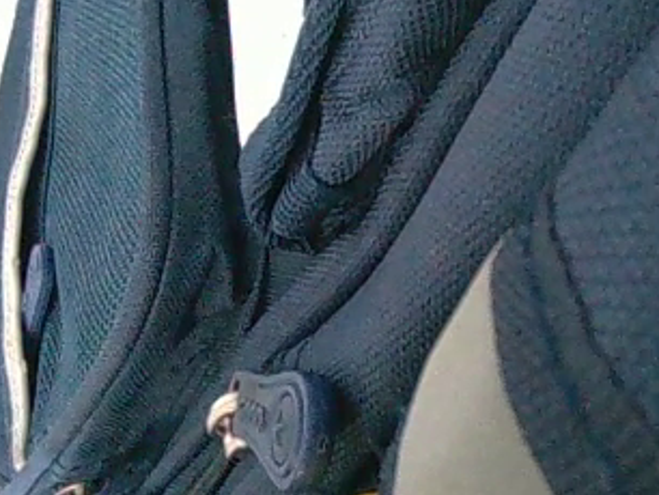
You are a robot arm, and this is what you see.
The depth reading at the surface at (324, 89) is 12.3 centimetres.
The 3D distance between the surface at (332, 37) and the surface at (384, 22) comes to 1.4 centimetres.
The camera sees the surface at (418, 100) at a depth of 11.0 centimetres.
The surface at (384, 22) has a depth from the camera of 10.7 centimetres.
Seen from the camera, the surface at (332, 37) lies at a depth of 11.9 centimetres.
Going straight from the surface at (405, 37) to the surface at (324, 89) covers 2.1 centimetres.
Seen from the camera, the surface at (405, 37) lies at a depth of 10.5 centimetres.
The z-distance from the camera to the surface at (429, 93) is 10.9 centimetres.
